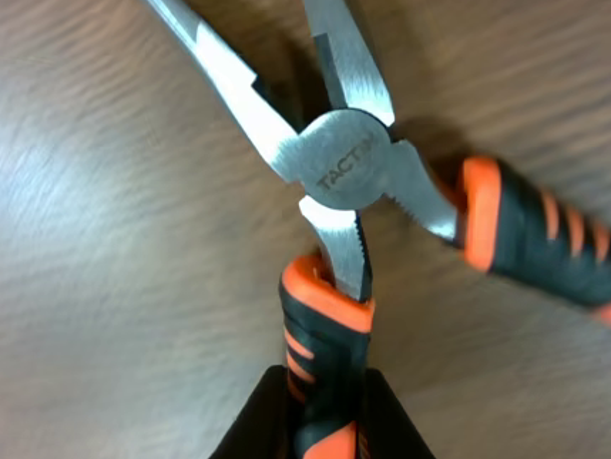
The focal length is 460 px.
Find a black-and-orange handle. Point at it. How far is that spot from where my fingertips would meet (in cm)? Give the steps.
Where the fingertips would meet: pixel (322, 389), depth ≈ 9.5 cm
Black-and-orange handle: pixel (325, 320), depth ≈ 7.4 cm
Ahead = object depth - fingertip depth = 7.4 - 9.5 = -2.1 cm
Right of the fingertips ≈ 0.1 cm
Down from the fingertips ≈ -1.9 cm
Distance = √(ahead² + right² + down²) = √((-2.1)² + 0.1² + (-1.9)²) = 2.8 cm
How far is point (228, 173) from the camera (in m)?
0.090
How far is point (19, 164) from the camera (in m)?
0.093
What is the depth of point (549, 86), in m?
0.080
